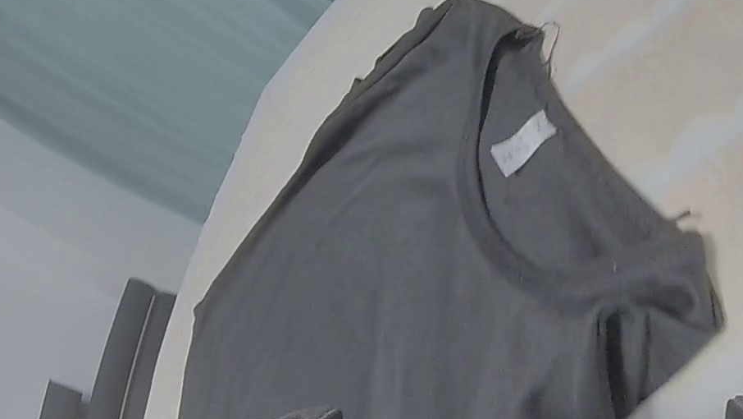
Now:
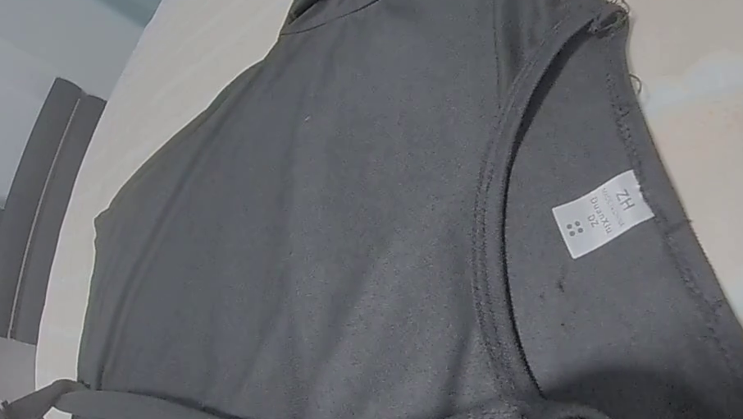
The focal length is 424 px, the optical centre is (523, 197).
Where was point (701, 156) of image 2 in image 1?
[707, 228]
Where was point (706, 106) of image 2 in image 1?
[699, 175]
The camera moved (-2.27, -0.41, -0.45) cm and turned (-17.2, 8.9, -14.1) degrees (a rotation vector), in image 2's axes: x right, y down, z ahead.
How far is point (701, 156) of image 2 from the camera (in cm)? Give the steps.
In image 1: (707, 228)
Lens distortion: too large to triangulate
Depth by eye ≈ 14.0 cm
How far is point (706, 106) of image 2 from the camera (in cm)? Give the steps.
In image 1: (699, 175)
Lens distortion: too large to triangulate
Depth by eye ≈ 14.6 cm
